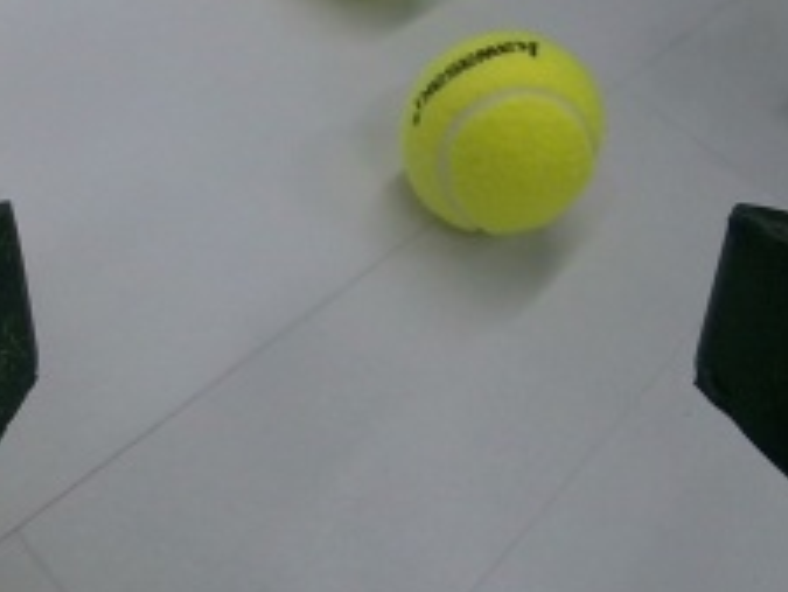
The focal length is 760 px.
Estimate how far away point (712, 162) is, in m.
0.323
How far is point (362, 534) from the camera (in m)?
0.206
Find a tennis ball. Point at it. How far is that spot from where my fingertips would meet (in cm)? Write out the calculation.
Where the fingertips would meet: at (352, 271), depth: about 10.8 cm
Tennis ball: at (502, 120), depth: about 22.9 cm
Forward = object depth - fingertip depth = 22.9 - 10.8 = 12.1 cm
Right of the fingertips: about 5.1 cm
Down from the fingertips: about -5.1 cm
Distance = sqrt(forward^2 + right^2 + down^2) = sqrt(12.1^2 + 5.1^2 + (-5.1)^2) = 14.1 cm
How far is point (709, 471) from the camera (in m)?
0.236
